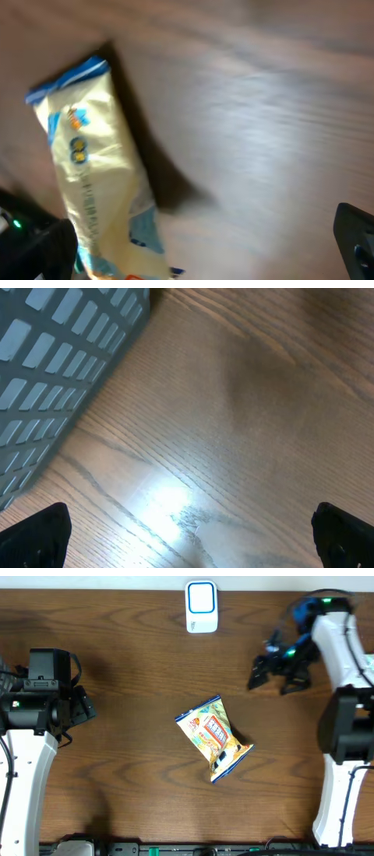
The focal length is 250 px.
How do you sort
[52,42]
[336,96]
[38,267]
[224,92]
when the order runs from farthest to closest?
[52,42] > [224,92] > [336,96] > [38,267]

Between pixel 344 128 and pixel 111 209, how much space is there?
166mm

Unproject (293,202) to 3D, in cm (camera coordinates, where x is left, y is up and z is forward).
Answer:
(-8.0, -4.7, 18.5)

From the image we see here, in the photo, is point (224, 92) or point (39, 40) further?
point (39, 40)

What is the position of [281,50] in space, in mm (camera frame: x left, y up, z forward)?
(-48, 46, 126)

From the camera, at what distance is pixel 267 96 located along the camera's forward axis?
0.14 metres

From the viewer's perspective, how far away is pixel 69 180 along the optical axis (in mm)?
185

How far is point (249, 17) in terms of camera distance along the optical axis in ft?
0.40

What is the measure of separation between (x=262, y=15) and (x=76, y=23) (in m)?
0.13

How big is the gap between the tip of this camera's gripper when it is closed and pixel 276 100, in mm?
89

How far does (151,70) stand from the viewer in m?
0.17

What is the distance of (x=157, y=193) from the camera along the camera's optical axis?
26.6cm

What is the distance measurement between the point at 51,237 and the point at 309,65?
0.428ft

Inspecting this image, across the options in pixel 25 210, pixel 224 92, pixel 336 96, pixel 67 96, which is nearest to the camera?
pixel 336 96

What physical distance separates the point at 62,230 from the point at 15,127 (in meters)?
0.31

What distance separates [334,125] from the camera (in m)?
0.14

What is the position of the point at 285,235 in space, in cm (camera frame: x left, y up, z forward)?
(-8.5, -8.3, 21.3)

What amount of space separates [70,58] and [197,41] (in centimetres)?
11.3

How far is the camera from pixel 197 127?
0.18m

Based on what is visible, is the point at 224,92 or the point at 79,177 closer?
the point at 224,92

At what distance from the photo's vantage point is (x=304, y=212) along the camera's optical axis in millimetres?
186

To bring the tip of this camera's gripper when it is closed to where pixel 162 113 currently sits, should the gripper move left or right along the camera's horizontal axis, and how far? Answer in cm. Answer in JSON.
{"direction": "left", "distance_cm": 2.2}

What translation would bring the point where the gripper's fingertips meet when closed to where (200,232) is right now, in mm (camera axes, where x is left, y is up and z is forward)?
(-12, -66, 180)

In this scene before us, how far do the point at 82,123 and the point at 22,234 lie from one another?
46.4 centimetres

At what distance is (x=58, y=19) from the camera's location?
0.595 feet

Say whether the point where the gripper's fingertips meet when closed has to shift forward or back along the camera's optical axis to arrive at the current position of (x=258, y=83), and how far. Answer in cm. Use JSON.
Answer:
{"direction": "forward", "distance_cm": 4.7}

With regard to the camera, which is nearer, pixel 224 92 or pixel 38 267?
pixel 38 267
